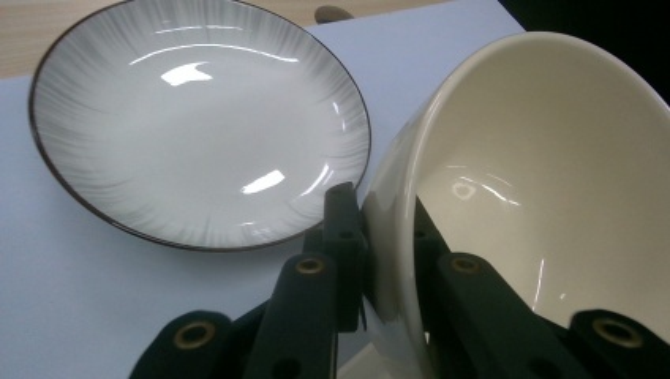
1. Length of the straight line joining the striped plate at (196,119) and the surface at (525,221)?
0.189 meters
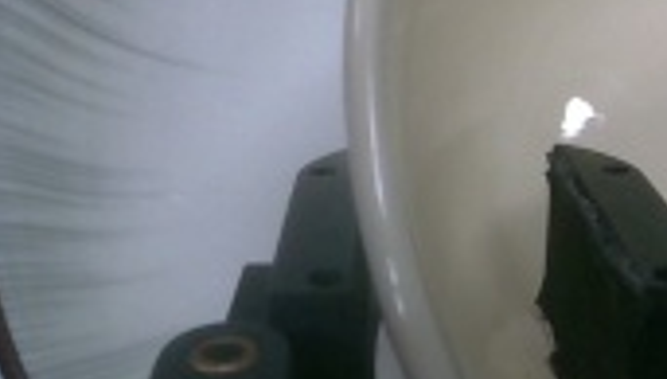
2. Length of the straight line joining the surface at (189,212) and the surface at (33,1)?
0.035 meters
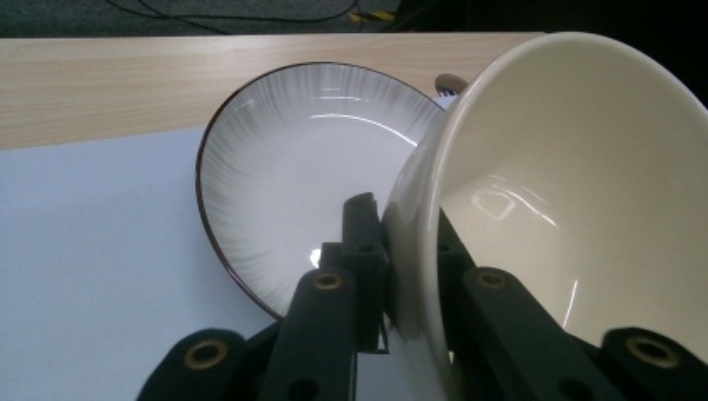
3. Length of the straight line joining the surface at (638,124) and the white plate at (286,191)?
0.162 meters
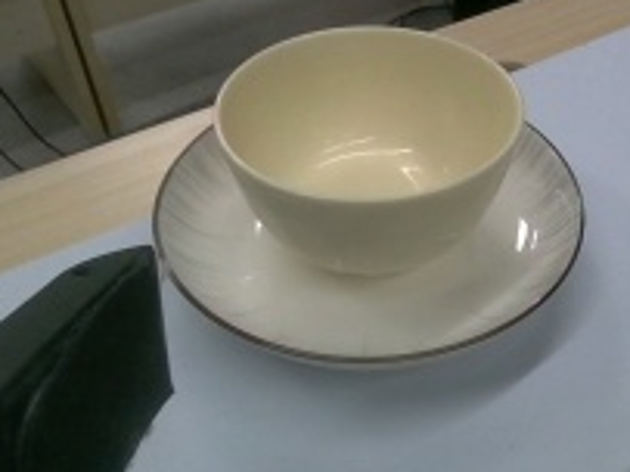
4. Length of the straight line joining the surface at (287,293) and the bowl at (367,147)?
0.095 meters
